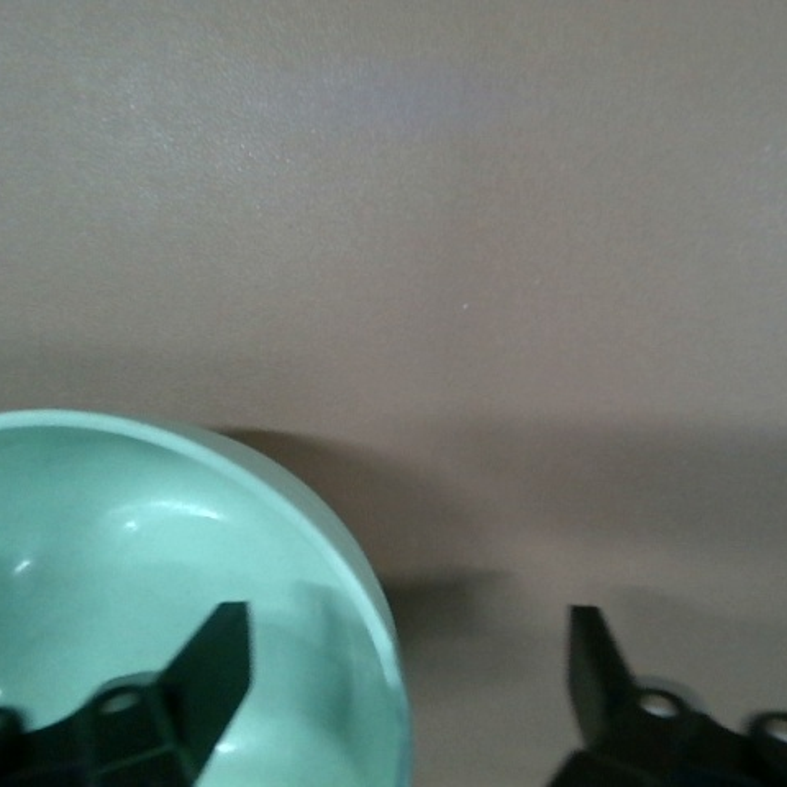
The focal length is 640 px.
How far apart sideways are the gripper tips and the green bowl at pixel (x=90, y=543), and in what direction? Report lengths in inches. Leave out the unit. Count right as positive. -3.5
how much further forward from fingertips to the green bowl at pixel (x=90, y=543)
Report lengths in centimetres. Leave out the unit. 1.2
